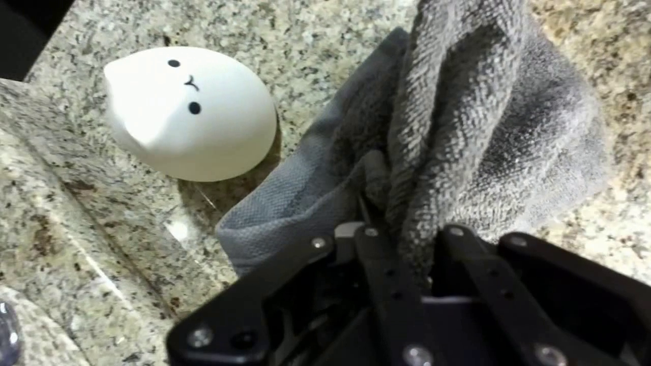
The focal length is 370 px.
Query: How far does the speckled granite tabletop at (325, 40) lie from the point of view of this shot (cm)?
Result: 36.7 centimetres
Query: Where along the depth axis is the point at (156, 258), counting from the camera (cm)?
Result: 37.1 centimetres
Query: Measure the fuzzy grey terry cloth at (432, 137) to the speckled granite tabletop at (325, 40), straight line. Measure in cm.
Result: 26.2 centimetres
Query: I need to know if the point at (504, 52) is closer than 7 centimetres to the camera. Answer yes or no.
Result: no
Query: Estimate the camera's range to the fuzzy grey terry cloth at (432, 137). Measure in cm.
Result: 13.9 centimetres
